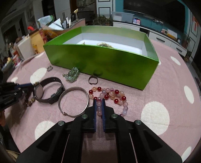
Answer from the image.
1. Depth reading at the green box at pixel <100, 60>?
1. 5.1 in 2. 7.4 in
1. 5.1 in
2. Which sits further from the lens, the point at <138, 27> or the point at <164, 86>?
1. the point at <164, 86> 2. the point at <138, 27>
2. the point at <138, 27>
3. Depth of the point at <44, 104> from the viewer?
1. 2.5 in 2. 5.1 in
2. 5.1 in
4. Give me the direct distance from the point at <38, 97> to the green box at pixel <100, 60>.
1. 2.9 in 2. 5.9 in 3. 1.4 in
2. 5.9 in
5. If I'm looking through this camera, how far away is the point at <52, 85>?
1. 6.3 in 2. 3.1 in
1. 6.3 in
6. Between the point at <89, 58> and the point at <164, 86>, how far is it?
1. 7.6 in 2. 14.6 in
1. 7.6 in
